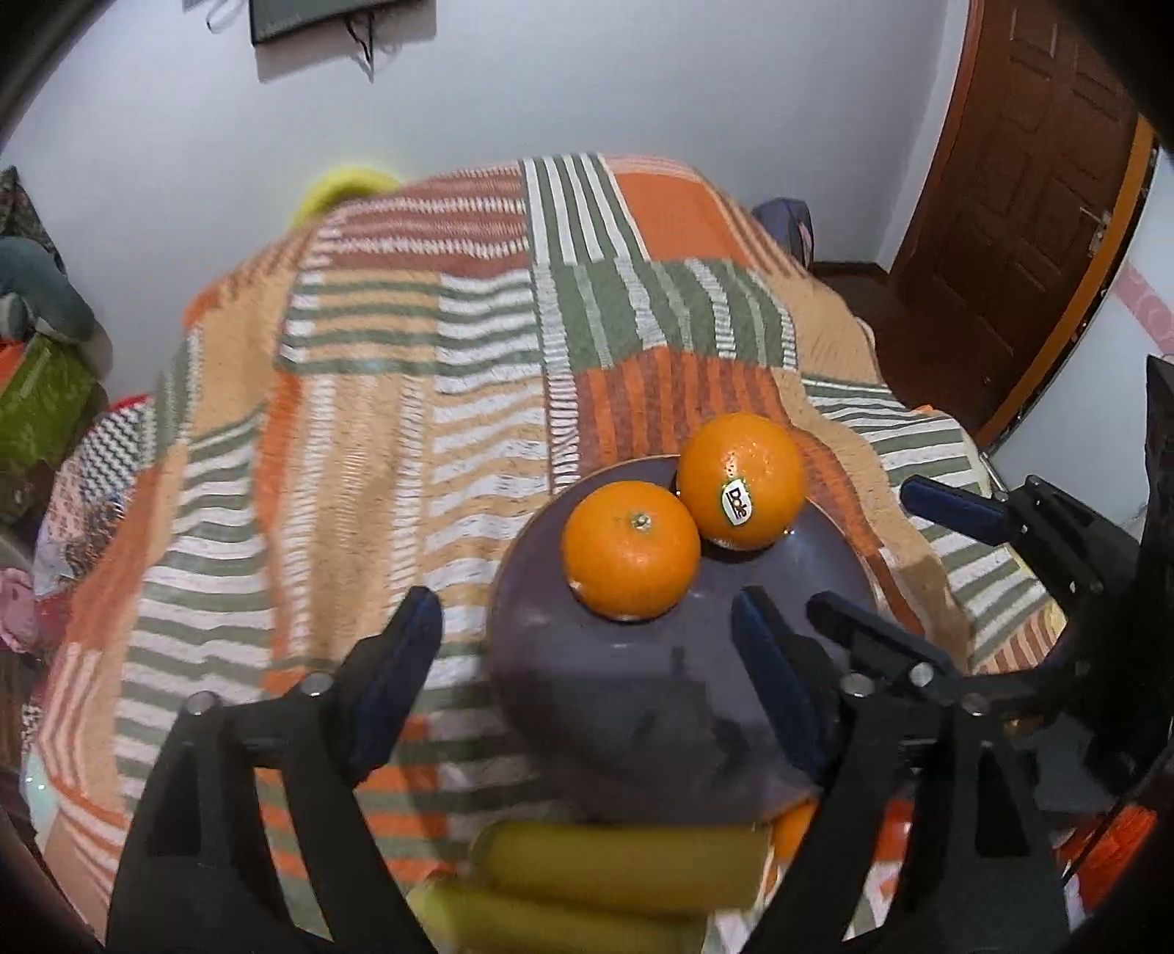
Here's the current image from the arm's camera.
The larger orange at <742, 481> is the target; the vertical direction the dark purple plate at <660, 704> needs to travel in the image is up.
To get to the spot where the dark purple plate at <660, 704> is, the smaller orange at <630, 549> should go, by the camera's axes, 1.5cm to the right, 7.3cm down and 0.3cm back.
